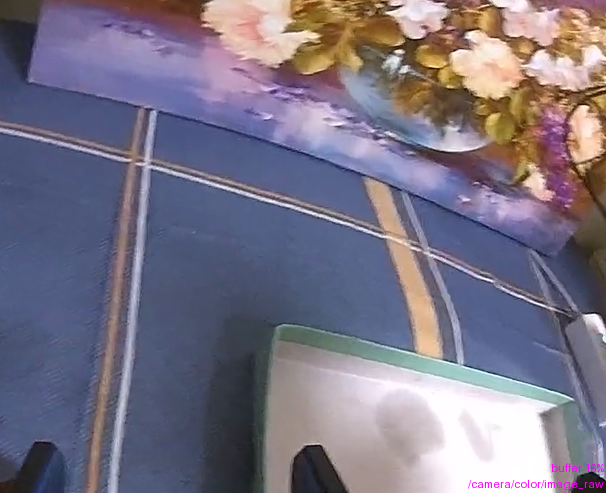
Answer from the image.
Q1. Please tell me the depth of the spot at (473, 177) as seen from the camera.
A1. 47.7 centimeters

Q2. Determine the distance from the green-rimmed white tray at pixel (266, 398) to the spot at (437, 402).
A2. 15.0 centimeters

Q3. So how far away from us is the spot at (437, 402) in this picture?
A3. 32.4 centimeters

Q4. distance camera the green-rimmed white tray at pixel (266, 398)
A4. 22.8 centimeters

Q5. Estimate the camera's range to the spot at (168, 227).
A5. 29.6 centimeters

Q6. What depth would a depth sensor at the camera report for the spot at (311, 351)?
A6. 27.6 centimeters

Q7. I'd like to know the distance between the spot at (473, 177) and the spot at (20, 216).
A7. 39.9 centimeters

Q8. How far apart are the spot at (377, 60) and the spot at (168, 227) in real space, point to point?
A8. 21.9 centimeters

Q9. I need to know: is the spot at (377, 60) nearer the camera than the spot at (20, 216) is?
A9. no

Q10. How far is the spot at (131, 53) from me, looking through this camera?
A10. 33.6 centimeters

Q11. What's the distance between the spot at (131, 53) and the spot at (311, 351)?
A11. 24.4 centimeters

